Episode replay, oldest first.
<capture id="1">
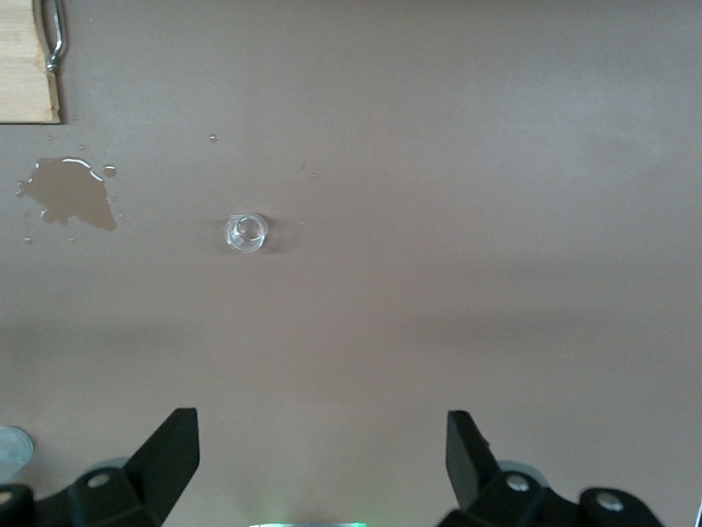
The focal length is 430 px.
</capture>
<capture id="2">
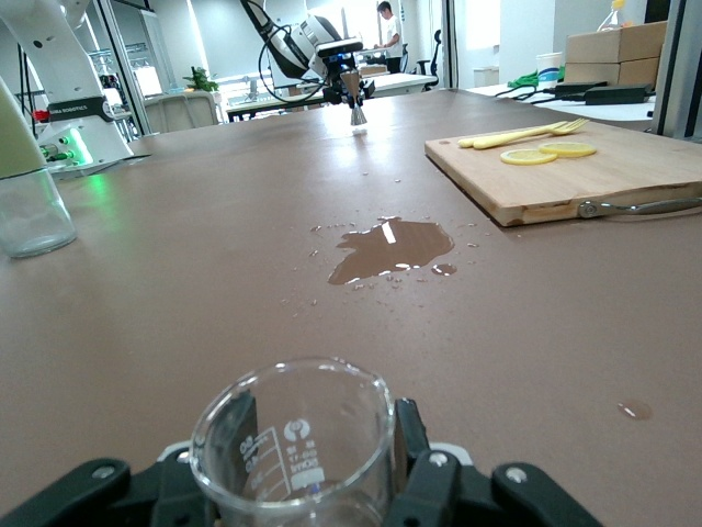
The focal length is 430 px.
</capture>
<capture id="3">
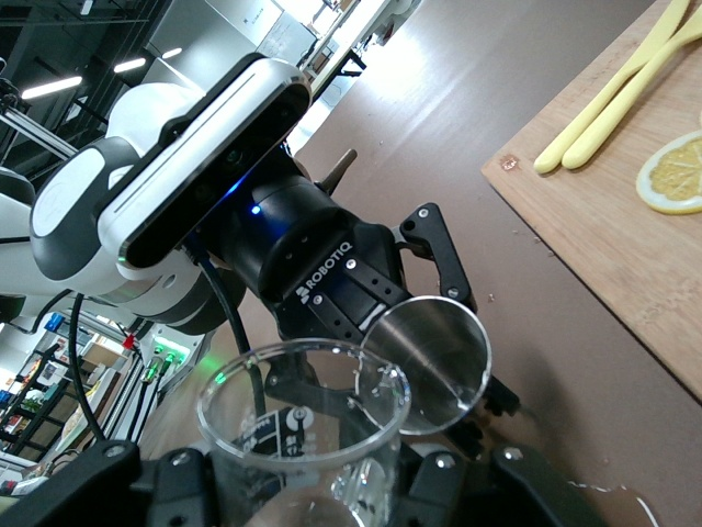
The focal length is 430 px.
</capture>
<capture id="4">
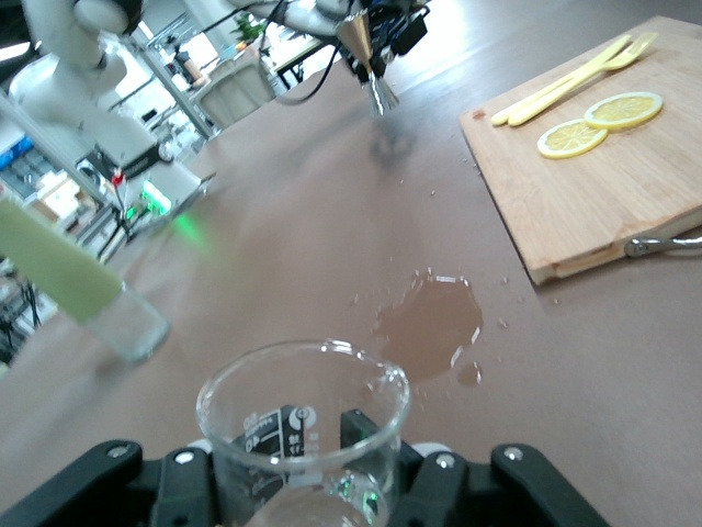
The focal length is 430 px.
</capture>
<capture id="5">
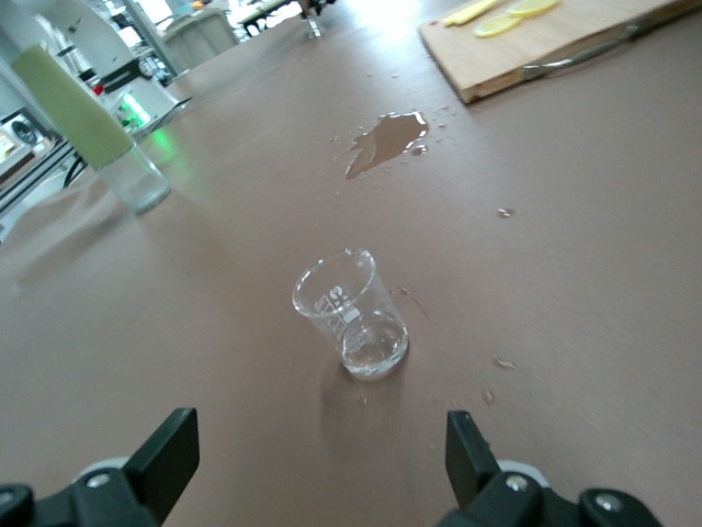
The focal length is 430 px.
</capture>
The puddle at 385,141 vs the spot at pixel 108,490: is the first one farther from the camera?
Yes.

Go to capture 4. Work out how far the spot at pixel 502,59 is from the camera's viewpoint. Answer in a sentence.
The camera depth at the spot at pixel 502,59 is 27 inches.

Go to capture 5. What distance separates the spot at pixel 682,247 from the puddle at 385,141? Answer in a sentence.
The straight-line distance between the spot at pixel 682,247 and the puddle at 385,141 is 12 inches.

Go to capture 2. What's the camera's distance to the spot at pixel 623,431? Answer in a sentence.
The depth of the spot at pixel 623,431 is 6 inches.

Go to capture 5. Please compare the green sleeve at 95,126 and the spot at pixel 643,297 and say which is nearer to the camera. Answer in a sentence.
Of the green sleeve at 95,126 and the spot at pixel 643,297, the camera is closer to the spot at pixel 643,297.

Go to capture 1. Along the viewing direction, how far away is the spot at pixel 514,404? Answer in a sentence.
In camera coordinates, the spot at pixel 514,404 has a depth of 26 inches.

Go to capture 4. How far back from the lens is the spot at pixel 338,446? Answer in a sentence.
As far as I can tell, the spot at pixel 338,446 is 6 inches from the camera.

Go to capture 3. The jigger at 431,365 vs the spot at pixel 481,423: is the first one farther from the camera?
No.

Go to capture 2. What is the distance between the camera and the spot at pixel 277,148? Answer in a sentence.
The range from the camera to the spot at pixel 277,148 is 35 inches.

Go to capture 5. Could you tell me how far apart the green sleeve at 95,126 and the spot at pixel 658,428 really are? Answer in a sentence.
Between the green sleeve at 95,126 and the spot at pixel 658,428, the distance is 27 inches.

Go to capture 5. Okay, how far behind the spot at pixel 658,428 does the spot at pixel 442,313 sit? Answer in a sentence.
Depth-wise, the spot at pixel 442,313 exceeds the spot at pixel 658,428 by 4 inches.

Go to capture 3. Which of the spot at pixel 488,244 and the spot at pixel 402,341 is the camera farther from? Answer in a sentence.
Between the spot at pixel 488,244 and the spot at pixel 402,341, the one lying at greater depth is the spot at pixel 488,244.

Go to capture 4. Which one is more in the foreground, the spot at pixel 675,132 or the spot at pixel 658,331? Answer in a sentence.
Comparing the spot at pixel 675,132 and the spot at pixel 658,331, the smaller distance from the camera belongs to the spot at pixel 658,331.

